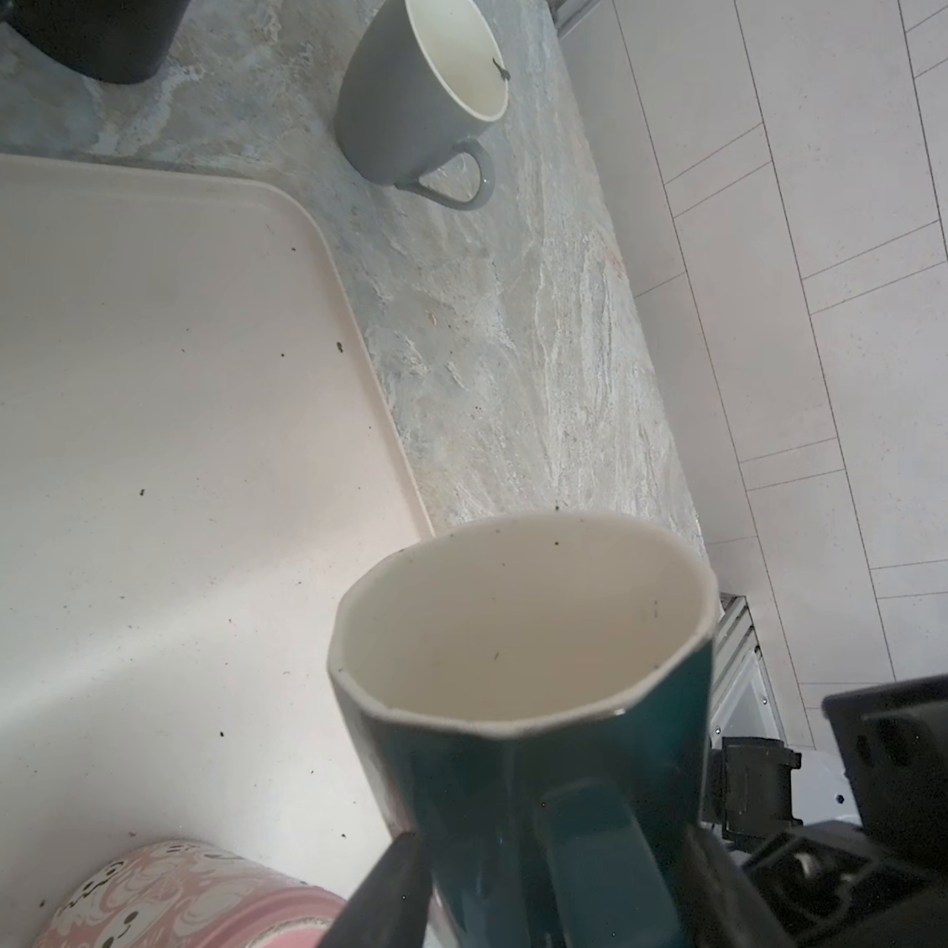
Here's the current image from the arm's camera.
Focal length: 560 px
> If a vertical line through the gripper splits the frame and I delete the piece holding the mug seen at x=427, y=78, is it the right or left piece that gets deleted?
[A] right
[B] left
[B]
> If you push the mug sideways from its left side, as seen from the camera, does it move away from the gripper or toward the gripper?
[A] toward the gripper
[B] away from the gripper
[A]
